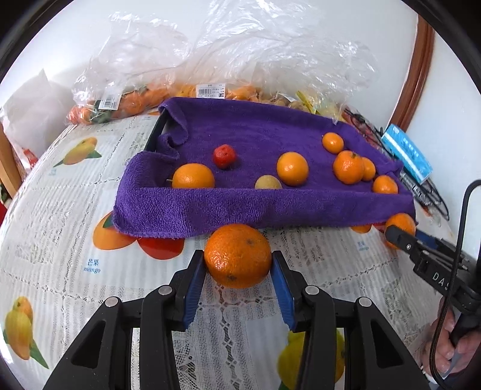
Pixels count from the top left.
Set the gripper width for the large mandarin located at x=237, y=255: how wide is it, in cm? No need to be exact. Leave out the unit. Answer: 4
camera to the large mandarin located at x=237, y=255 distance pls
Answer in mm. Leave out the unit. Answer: 98
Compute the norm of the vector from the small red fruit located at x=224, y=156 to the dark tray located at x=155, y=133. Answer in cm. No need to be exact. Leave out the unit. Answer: 8
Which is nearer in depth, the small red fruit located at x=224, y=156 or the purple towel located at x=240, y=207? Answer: purple towel
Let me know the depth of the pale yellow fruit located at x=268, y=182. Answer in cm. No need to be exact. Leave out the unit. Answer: 15
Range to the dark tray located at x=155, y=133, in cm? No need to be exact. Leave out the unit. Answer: 17
